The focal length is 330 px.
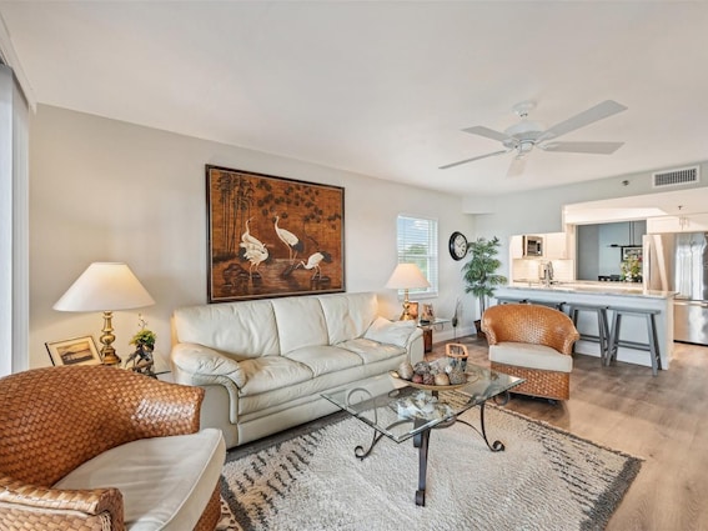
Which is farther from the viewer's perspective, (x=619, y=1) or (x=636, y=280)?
(x=636, y=280)

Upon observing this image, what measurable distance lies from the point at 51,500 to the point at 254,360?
1876mm

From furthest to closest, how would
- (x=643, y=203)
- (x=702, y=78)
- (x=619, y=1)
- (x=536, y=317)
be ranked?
1. (x=643, y=203)
2. (x=536, y=317)
3. (x=702, y=78)
4. (x=619, y=1)

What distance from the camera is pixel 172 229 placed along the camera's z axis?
9.48 feet

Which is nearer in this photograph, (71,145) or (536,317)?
(71,145)

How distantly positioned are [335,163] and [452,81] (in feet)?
6.23

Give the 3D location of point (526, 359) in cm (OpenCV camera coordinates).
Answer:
(156, 85, 304)

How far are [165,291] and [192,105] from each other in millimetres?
1533

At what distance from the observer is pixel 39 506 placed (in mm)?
911

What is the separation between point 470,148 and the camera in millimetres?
3395

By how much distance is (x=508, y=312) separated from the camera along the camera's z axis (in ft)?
11.7

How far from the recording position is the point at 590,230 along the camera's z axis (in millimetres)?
7121

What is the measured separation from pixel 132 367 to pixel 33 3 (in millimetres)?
2027

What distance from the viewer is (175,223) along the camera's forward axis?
9.52 feet

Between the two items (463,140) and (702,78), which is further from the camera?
(463,140)

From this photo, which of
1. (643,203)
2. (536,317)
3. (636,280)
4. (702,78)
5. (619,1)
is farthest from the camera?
(636,280)

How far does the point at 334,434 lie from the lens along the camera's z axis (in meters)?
2.46

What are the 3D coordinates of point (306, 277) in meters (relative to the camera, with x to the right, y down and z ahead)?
(-0.54, 0.14, 3.74)

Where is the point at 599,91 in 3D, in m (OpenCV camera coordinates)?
(1.67, -1.18, 2.29)

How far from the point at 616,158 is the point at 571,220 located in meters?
1.78

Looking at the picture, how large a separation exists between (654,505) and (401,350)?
1911mm

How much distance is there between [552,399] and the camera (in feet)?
9.86

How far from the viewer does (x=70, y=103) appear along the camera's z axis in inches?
92.5
